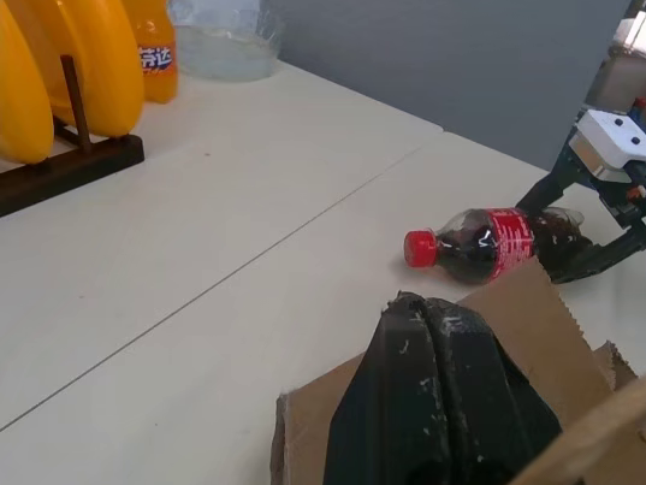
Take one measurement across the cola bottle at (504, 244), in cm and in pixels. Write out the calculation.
True size ≈ 14.5 cm
Edge pixels: (404, 249), (590, 241)
Size in pixels = √((590 − 404)² + (249 − 241)²) = 186 px
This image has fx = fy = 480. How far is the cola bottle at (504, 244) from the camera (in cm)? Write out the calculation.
Depth = focal length × true size / size in pixels = 480 × 14.5 / 186 = 37.4 cm
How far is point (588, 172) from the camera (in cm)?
34.0
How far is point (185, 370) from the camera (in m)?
0.285
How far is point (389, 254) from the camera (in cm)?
41.6
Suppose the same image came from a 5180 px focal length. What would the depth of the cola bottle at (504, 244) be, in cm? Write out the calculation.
Depth = focal length × true size / size in pixels = 5180 × 14.5 / 186 = 403.8 cm
